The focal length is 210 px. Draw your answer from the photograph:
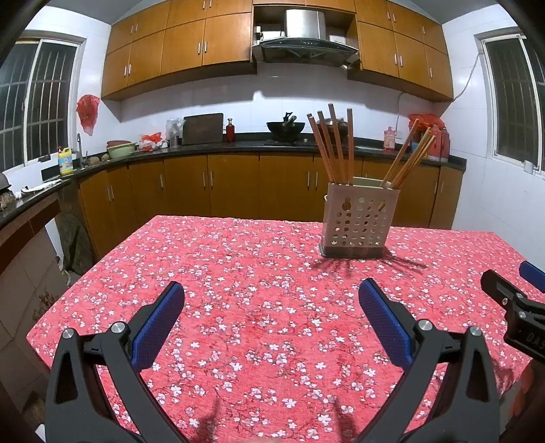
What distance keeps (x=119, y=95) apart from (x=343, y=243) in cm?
250.6

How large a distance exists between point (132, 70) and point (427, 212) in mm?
3070

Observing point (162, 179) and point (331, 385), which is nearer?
point (331, 385)

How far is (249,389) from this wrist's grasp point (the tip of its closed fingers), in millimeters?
135

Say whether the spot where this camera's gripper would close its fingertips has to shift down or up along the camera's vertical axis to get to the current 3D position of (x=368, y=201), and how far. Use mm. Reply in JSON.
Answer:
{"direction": "up", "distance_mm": 69}

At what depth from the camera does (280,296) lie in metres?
0.292

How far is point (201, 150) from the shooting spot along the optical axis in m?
1.408

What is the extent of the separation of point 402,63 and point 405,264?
1.943 metres

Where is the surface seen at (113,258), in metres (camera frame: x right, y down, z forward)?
(-0.331, 0.078, 0.343)

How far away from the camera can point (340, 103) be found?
1.727 m

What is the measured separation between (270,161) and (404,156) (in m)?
1.098

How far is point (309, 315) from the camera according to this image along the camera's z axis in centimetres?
25.7

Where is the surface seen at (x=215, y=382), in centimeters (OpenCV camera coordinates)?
(-5.8, 16.3, 16.1)

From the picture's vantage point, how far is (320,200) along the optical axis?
153.3cm

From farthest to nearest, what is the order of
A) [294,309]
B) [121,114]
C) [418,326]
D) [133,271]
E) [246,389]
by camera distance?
1. [121,114]
2. [133,271]
3. [294,309]
4. [246,389]
5. [418,326]

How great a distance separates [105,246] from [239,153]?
49.03 inches

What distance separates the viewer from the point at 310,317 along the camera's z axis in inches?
9.98

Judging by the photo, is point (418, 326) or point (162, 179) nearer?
point (418, 326)

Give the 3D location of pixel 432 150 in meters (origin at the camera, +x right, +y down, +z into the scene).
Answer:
(1.539, -0.680, 1.493)

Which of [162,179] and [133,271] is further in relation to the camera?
[162,179]

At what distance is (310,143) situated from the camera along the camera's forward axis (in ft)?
4.955

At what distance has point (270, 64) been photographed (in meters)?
1.608

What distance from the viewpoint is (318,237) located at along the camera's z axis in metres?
0.459

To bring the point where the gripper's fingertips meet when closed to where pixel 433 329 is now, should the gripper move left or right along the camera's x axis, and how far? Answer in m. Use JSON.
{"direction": "right", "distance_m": 0.065}

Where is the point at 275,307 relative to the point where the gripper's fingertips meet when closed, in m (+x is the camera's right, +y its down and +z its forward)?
(0.004, 0.083, 0.139)

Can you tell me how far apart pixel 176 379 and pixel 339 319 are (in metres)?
0.212

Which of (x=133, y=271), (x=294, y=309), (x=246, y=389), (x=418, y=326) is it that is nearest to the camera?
(x=418, y=326)
